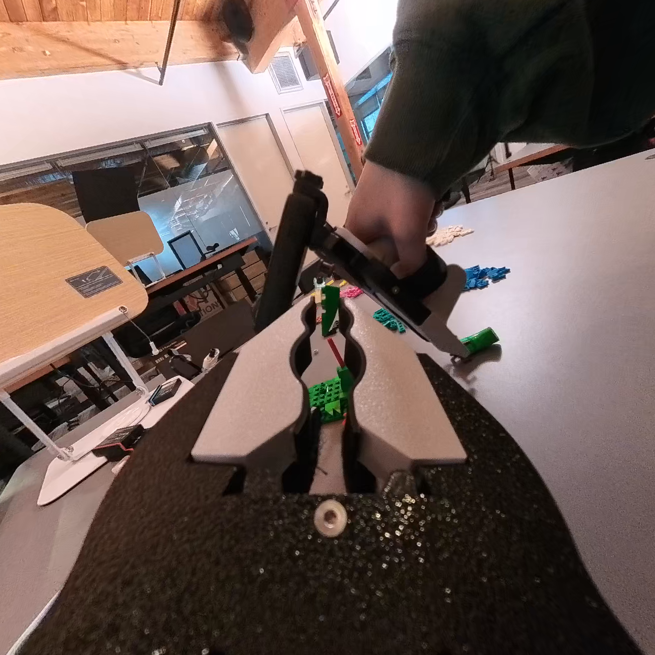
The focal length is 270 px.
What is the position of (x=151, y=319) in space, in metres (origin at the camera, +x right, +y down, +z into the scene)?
(-1.442, -0.069, 2.253)

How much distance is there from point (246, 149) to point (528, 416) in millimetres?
4896

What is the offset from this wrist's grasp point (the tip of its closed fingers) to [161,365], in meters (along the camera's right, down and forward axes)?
(-0.360, 0.098, 0.443)

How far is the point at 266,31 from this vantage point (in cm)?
347.5

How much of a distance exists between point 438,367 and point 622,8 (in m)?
0.21

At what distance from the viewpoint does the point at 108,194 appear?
1.32 meters

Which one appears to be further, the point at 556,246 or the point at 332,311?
the point at 556,246

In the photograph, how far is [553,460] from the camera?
0.515 ft

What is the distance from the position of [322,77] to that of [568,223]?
4120 mm

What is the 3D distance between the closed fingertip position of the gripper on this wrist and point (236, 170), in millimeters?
4493

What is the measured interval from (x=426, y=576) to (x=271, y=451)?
38 millimetres

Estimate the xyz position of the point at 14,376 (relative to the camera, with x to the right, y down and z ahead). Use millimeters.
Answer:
(-391, 62, 343)

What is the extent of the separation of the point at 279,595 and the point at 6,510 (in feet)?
1.92

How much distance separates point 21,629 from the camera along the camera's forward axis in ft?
0.67

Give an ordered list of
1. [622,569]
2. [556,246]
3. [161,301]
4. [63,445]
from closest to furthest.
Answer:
[622,569]
[556,246]
[63,445]
[161,301]

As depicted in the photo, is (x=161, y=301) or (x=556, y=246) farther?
(x=161, y=301)

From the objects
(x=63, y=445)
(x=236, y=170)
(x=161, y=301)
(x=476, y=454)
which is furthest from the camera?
(x=236, y=170)

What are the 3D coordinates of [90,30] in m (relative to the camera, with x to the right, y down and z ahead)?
(-2.457, -3.084, 2.854)

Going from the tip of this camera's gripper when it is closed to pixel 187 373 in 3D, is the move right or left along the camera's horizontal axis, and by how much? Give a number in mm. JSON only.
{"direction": "left", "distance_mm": 286}

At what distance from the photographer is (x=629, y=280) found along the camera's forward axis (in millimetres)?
259

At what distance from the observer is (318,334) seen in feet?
1.52

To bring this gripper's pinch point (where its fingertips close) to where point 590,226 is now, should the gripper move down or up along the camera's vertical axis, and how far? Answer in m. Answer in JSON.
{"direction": "up", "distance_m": 0.129}

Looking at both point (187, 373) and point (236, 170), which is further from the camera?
point (236, 170)

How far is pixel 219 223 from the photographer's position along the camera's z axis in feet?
13.00

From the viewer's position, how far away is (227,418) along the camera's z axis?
0.07 m

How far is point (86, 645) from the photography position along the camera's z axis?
1.46 inches

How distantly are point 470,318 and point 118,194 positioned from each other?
1.72 m
